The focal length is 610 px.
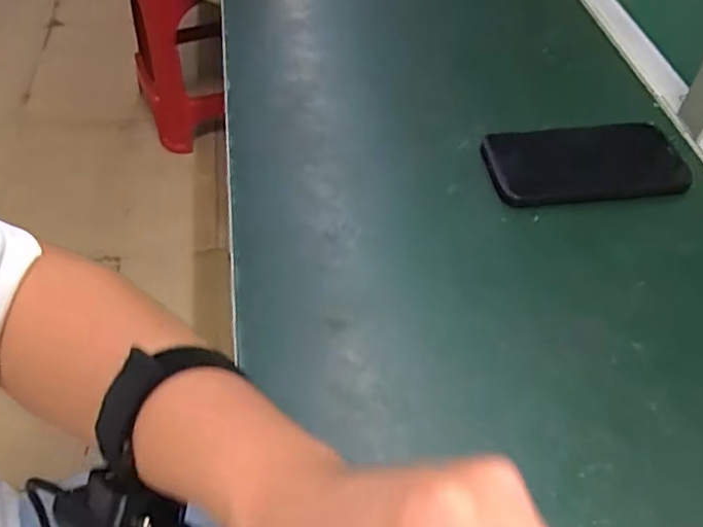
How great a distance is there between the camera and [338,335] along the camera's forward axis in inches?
15.36

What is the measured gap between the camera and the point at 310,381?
36.4 cm

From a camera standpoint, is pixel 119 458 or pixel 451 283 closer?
pixel 119 458

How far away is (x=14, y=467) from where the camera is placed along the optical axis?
20.19 inches

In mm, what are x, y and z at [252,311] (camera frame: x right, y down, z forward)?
(-63, 31, 396)

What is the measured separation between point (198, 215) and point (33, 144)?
2.032 feet

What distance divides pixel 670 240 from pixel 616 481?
0.20m

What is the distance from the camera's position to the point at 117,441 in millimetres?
267

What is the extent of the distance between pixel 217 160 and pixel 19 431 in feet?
3.87

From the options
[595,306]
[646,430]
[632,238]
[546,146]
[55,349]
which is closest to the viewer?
[55,349]

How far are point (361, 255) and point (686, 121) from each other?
1.064ft

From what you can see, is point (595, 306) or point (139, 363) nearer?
point (139, 363)

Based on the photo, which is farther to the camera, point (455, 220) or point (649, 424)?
point (455, 220)

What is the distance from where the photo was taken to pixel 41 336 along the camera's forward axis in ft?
1.05

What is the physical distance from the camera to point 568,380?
372mm

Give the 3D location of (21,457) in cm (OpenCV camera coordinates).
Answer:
(-27.1, 15.9, 51.4)

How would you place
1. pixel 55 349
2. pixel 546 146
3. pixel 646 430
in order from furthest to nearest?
pixel 546 146, pixel 646 430, pixel 55 349

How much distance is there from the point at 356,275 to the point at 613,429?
188 mm

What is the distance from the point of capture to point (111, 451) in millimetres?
270

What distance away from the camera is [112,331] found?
313 millimetres

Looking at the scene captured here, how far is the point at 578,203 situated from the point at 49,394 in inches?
14.87

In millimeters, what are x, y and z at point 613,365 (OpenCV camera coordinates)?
(166, 65, 380)

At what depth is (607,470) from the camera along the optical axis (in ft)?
1.10
